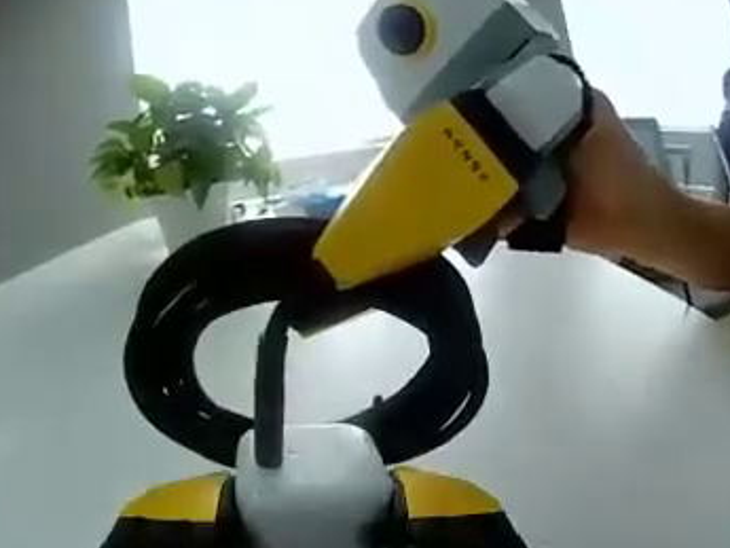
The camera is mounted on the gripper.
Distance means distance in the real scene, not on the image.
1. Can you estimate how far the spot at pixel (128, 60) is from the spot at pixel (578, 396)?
2.296 metres
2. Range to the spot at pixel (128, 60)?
1.788 metres
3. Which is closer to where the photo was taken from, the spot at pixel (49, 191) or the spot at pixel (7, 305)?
the spot at pixel (7, 305)
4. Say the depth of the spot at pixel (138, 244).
0.985 metres
